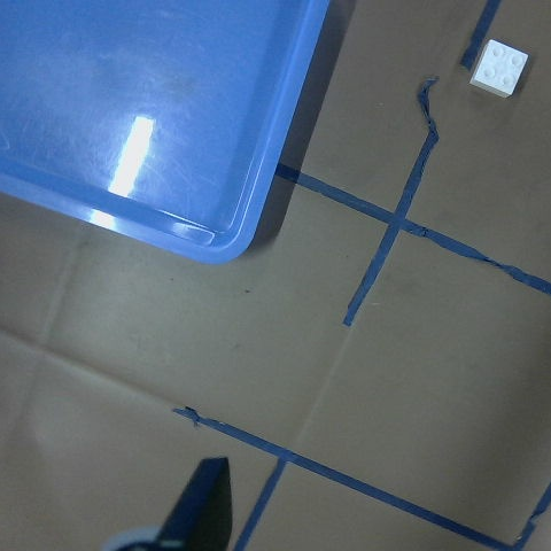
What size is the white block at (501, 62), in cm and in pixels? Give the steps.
Physical size: about 3.6 cm
Edge pixels: (489, 91), (508, 46)
Size in pixels = sqrt((508 - 489)^2 + (91 - 46)^2) = 49 px
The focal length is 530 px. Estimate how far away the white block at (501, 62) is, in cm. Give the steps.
Distance = focal length * physical size / size in pixels = 530 * 3.6 / 49 = 38.9 cm
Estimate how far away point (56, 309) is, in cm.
48.0
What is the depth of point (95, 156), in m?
0.45
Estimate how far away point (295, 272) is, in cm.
46.5
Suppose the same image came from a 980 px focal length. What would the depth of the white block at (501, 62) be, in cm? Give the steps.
Distance = focal length * physical size / size in pixels = 980 * 3.6 / 49 = 72.0 cm
